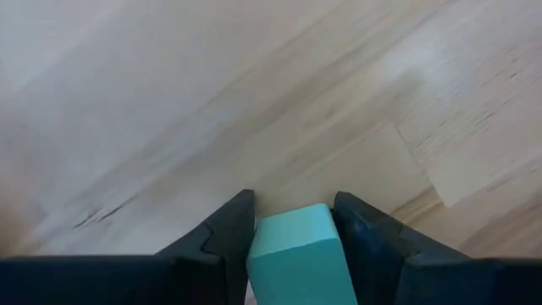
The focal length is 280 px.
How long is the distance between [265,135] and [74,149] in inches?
3.12

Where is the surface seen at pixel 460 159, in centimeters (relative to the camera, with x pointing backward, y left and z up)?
(-10.5, -7.3, -0.2)

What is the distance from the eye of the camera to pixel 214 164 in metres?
0.110

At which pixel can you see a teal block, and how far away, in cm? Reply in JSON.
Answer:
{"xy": [301, 259], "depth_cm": 7.9}

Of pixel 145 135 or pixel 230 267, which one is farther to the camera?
pixel 145 135

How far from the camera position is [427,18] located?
98 mm

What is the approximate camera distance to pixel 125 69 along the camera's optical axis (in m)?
0.106

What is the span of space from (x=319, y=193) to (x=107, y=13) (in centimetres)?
10.7

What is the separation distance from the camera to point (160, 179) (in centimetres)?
11.2

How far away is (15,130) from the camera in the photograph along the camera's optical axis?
112 millimetres

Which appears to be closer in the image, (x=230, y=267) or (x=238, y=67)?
(x=230, y=267)

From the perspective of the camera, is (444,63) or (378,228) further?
(444,63)

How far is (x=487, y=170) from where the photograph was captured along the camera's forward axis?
4.15 inches

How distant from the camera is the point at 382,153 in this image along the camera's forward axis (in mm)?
106

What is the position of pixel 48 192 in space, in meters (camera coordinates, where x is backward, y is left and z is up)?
(-0.115, 0.095, -0.016)

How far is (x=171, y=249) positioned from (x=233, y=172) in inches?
2.02

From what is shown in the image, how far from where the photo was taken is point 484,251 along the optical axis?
11.0 cm

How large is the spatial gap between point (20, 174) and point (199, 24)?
98mm
